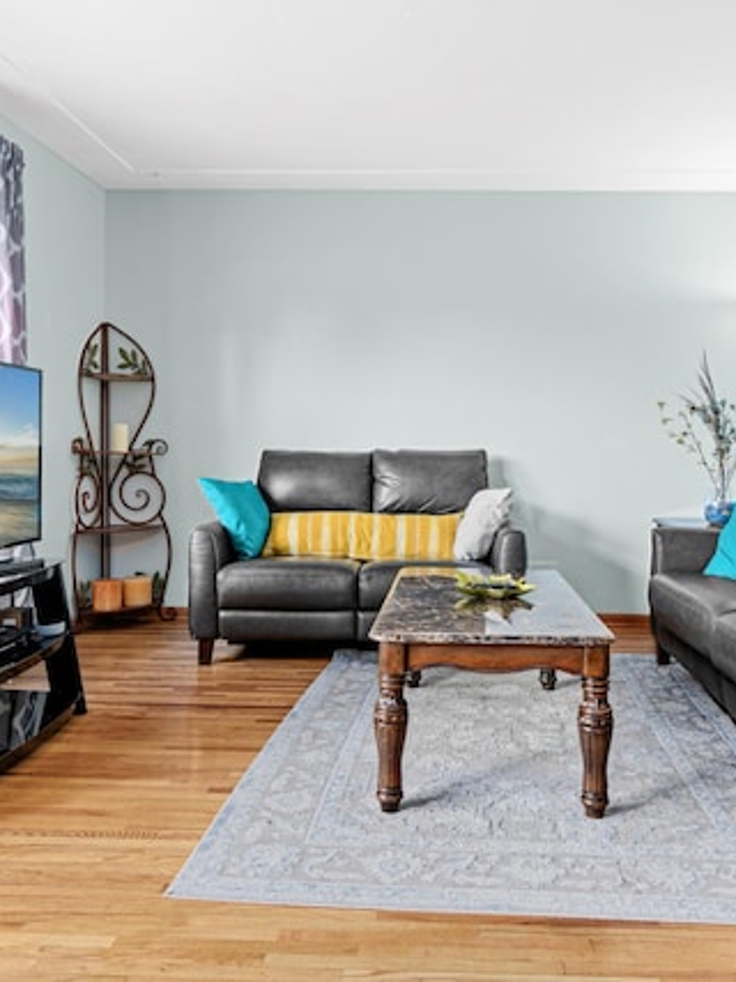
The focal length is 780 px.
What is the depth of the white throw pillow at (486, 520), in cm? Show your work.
Endpoints: (501, 488), (459, 562)
Actual span: about 42.0 cm
Span in pixels = sqrt((501 - 459)^2 + (562 - 488)^2) = 85 px
Depth = focal length * actual span / span in pixels = 780 * 42.0 / 85 = 385.4 cm
